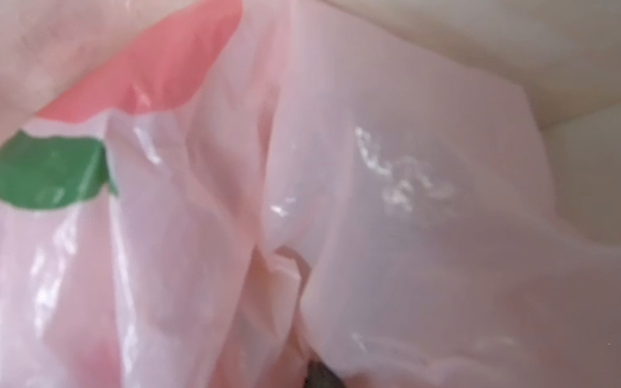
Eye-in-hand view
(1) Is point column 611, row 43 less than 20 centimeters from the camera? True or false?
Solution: True.
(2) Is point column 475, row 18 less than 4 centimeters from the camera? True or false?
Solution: False.
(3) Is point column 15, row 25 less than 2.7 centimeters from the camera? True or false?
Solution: False.
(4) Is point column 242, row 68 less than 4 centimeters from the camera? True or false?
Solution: False.
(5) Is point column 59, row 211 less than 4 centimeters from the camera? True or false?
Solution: False.
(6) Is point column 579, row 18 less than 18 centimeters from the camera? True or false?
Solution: True.
